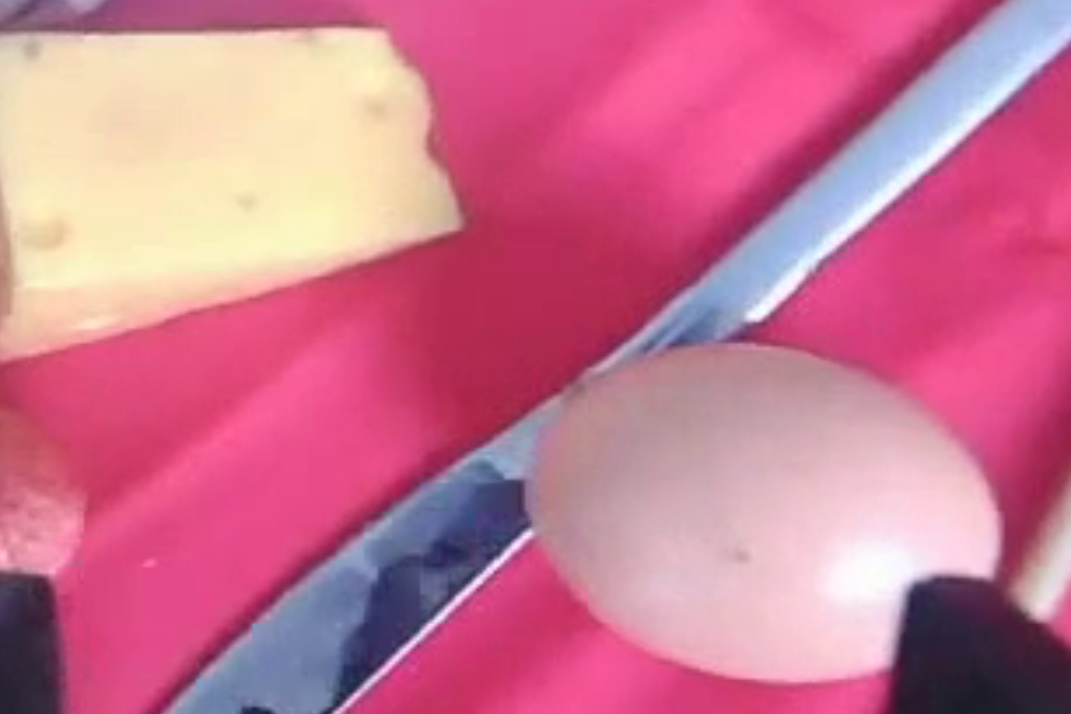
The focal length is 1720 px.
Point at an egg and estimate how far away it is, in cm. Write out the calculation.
Location: (764, 505)
Edge pixels: (526, 514), (999, 514)
Size in the image = 999 - 526 = 473 px
Physical size: about 5.9 cm
Depth = focal length * physical size / size in the image = 1720 * 5.9 / 473 = 21.5 cm
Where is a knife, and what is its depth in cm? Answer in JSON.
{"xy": [764, 264], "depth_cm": 24.7}
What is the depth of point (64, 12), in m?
0.261
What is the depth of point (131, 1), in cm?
26.3
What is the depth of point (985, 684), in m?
0.100
